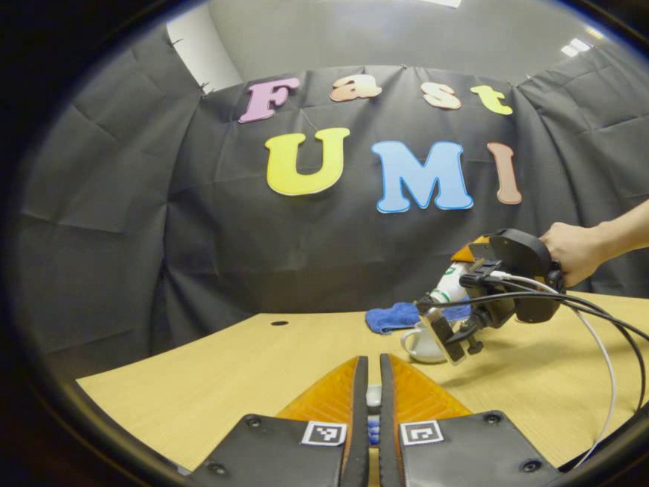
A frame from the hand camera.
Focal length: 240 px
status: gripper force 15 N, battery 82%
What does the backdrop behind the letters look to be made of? It looks like black fabric with some creases in it.
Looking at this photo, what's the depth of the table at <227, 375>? 35.1 centimeters
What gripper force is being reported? The gripper force is reported as 15 N.
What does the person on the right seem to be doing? They seem to be using a handheld gripper to tip a bottle over a white cup.
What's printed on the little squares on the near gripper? black and white fiducial-style patterns
